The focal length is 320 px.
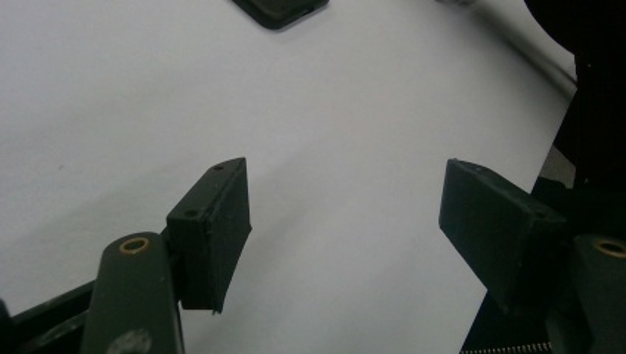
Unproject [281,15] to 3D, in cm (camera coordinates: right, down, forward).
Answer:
(-2.2, -10.9, 21.5)

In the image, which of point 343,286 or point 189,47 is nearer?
point 343,286

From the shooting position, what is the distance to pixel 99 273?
0.06 meters

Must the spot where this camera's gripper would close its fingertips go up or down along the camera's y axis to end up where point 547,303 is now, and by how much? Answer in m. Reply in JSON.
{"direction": "down", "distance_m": 0.027}

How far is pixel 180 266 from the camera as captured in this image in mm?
72

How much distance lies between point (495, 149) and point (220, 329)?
0.23 meters

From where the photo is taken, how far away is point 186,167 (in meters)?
0.15

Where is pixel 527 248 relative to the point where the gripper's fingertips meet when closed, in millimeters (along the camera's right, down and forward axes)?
(38, 14, -40)

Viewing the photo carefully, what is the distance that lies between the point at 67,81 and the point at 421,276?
0.20 m

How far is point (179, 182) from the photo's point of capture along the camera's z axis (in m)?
0.15

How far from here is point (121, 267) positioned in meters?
0.06

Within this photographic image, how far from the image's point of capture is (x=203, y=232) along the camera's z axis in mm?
70

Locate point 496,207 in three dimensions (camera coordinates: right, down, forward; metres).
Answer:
(0.046, 0.008, 0.081)

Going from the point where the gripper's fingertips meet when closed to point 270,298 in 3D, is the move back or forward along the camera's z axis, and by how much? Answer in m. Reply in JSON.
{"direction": "forward", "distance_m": 0.030}

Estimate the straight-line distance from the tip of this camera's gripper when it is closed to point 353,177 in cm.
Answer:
7.8

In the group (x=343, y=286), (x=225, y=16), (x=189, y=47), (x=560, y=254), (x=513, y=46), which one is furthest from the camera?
(x=513, y=46)

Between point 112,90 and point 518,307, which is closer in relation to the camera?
point 518,307

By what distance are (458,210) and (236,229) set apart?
0.221 ft

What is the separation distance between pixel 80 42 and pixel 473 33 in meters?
0.34

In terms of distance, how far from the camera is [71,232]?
4.92 inches

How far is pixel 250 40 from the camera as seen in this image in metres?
0.21

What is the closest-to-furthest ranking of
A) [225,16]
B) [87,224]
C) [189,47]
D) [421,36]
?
[87,224] < [189,47] < [225,16] < [421,36]

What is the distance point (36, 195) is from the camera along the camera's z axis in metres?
0.13

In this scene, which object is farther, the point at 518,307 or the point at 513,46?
the point at 513,46

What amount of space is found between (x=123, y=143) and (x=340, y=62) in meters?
0.15

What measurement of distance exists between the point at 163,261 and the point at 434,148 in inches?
7.97

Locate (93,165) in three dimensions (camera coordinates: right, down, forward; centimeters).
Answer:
(-9.6, -0.5, 13.9)
